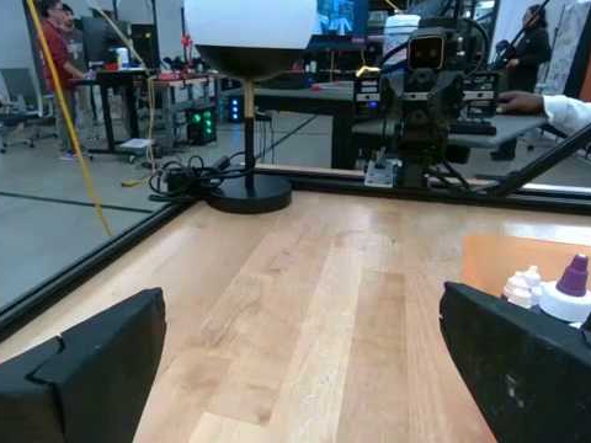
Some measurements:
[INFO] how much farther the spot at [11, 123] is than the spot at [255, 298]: 4653 mm
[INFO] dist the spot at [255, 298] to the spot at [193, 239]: 176 mm
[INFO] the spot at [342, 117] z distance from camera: 1151 mm
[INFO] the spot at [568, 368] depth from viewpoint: 70 mm
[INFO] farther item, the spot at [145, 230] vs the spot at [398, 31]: The spot at [398, 31]
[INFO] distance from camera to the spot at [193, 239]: 554 mm
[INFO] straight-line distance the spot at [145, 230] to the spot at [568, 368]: 550 mm
